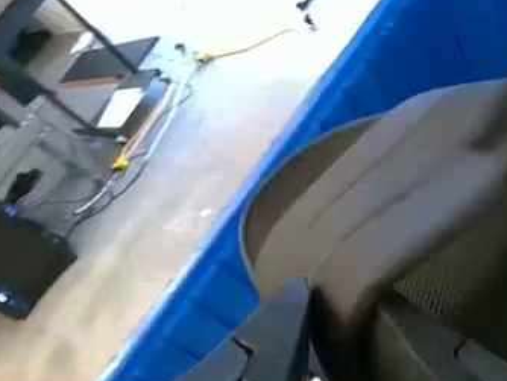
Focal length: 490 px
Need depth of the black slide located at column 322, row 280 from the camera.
It's roughly 0.11 metres from the lens.

